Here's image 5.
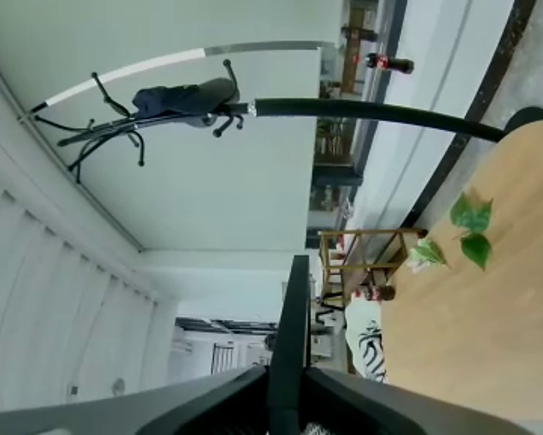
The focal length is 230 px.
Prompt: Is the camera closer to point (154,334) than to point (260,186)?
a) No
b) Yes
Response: a

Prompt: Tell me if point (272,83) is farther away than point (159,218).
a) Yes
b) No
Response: b

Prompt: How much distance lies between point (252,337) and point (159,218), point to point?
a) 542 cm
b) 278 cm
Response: a

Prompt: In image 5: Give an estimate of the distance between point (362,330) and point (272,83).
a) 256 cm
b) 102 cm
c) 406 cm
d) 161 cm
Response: d

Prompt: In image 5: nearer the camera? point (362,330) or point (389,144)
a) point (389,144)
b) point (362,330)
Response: a

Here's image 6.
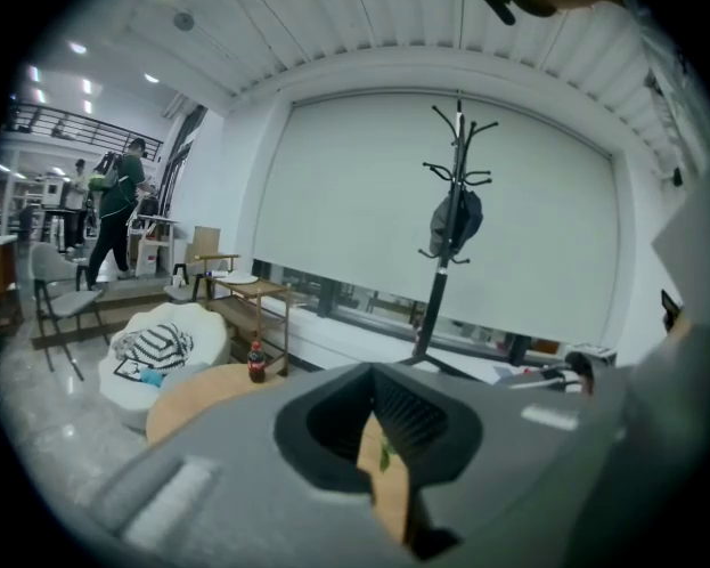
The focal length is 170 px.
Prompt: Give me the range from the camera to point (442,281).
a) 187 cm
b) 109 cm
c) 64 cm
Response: c

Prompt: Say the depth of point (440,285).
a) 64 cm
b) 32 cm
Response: a

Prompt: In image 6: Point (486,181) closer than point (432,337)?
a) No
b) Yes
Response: b

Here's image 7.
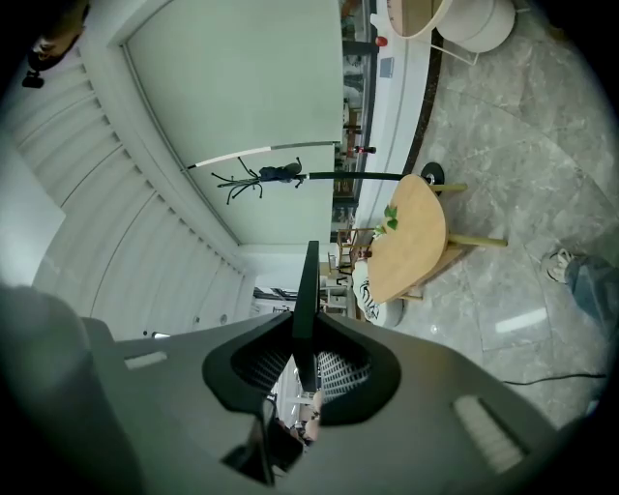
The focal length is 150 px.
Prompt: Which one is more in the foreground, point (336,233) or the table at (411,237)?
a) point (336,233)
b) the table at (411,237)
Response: b

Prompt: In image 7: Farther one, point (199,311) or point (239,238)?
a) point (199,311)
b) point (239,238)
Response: b

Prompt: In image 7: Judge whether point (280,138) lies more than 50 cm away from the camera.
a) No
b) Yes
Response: b

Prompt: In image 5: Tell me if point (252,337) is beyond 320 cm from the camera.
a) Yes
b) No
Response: a

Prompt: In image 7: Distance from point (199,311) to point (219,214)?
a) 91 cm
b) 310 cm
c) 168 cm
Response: c

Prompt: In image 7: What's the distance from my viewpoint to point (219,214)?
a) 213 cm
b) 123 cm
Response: a

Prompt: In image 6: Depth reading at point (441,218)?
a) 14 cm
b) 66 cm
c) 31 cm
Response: b

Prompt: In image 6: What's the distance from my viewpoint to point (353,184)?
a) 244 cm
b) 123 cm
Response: b

